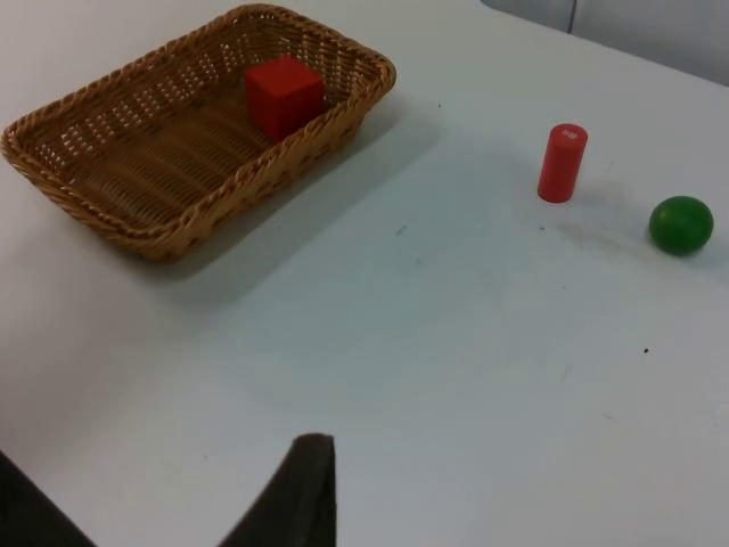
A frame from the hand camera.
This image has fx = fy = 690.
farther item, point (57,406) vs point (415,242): point (415,242)
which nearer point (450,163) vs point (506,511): point (506,511)
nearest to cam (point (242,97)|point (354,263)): point (354,263)
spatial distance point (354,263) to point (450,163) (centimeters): 15
